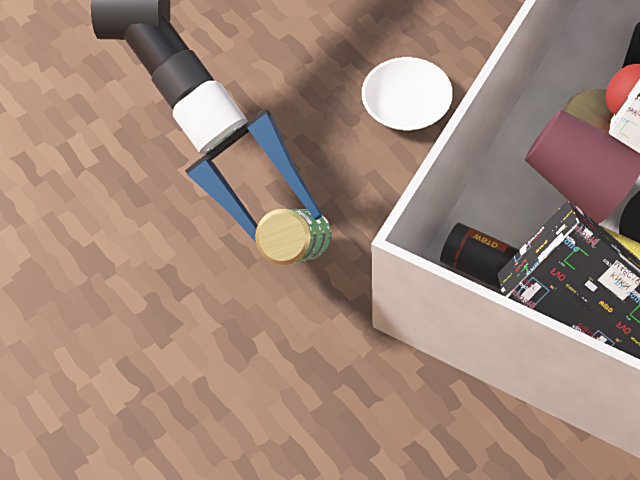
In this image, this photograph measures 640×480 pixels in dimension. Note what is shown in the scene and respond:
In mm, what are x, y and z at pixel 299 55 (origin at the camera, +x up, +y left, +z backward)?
(220, 24, -1399)

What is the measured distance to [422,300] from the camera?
3.615 feet

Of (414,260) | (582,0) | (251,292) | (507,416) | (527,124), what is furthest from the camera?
(582,0)

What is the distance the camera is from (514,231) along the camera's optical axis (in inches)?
49.52

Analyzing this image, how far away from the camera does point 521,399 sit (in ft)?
3.810

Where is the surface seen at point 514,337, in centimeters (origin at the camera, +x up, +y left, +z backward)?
(-8.9, -17.7, -106.4)

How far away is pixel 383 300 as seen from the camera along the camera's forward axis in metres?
1.147

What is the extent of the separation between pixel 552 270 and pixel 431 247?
8.32 inches

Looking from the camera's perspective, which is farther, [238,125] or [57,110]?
[57,110]

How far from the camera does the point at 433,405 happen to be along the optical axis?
1.164 metres

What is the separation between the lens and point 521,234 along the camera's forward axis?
4.119 ft

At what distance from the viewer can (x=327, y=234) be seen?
47.26 inches

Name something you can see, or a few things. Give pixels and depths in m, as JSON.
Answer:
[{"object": "cup", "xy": [585, 164], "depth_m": 1.145}, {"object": "bottle", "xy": [476, 254], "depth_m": 1.196}]

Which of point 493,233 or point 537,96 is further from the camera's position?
point 537,96

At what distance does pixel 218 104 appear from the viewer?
3.795 ft

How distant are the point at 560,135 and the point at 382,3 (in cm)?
37.6

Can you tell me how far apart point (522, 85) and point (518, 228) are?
0.179 metres
